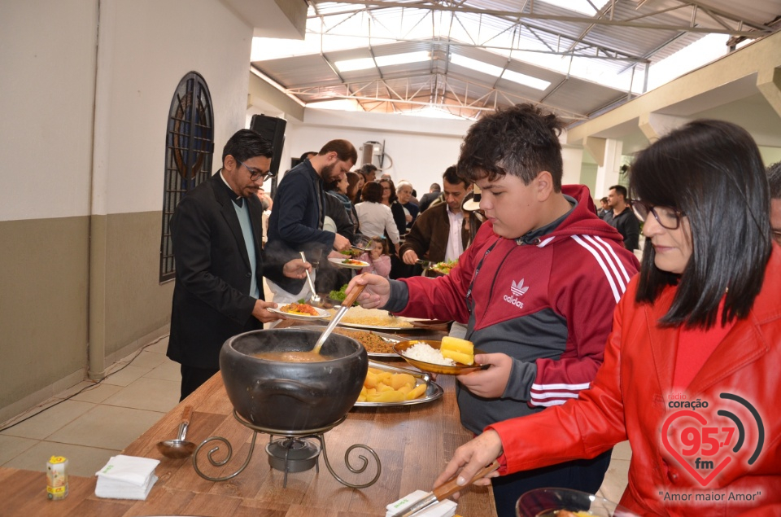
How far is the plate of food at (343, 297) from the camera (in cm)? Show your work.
Edge pixels: (328, 295), (359, 295)
Physical span ≈ 16.2 cm
Span in the image = 359 - 328 = 31 px
Focal length ≈ 650 px
Depth = focal length * physical span / span in the image = 650 * 16.2 / 31 = 339.7 cm
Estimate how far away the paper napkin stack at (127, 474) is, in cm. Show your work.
Edge pixels: (96, 477), (157, 477)
Physical span ≈ 10.8 cm
Span in the image = 157 - 96 = 61 px
Depth = focal length * physical span / span in the image = 650 * 10.8 / 61 = 115.1 cm
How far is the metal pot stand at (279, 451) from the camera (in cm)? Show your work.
Edge pixels: (194, 451), (380, 461)
Physical span ≈ 38.0 cm
Span in the image = sqrt((380 - 194)^2 + (461 - 451)^2) = 186 px
Depth = focal length * physical span / span in the image = 650 * 38.0 / 186 = 132.8 cm
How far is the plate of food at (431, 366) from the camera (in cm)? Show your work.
Edge pixels: (402, 359), (486, 368)
Physical span ≈ 20.1 cm
Span in the image = sqrt((486 - 402)^2 + (368 - 359)^2) = 84 px
Depth = focal length * physical span / span in the image = 650 * 20.1 / 84 = 155.5 cm
